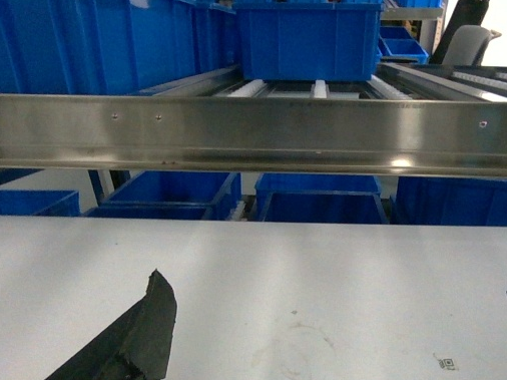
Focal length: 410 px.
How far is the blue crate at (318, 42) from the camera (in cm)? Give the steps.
Real span ≈ 31.0 cm
Endpoints: (240, 42), (376, 42)
Span in the image = 376 − 240 = 136 px
Depth = focal length × real span ÷ span in the image = 410 × 31.0 ÷ 136 = 93.5 cm
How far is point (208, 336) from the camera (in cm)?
41.1
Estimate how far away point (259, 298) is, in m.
0.462
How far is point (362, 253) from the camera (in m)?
0.541
